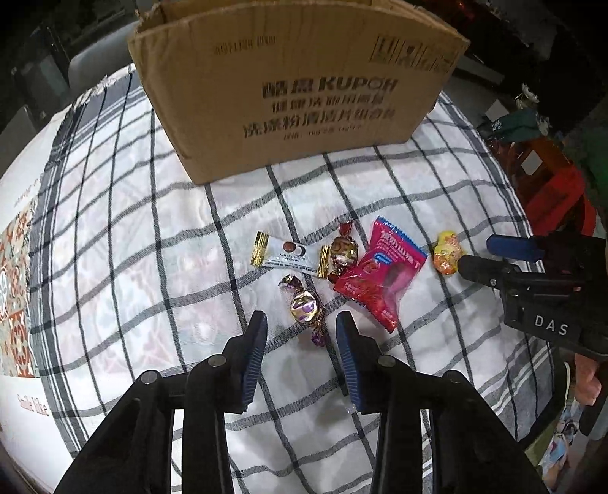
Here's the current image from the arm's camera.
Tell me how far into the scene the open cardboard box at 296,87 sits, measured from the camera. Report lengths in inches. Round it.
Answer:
5
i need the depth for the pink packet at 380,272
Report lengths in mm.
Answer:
158
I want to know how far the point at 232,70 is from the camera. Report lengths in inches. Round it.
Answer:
4
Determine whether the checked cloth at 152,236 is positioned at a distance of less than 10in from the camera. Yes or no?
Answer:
Yes
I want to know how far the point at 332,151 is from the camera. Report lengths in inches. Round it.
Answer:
8
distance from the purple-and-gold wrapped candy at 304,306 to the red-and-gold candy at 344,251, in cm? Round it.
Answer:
5
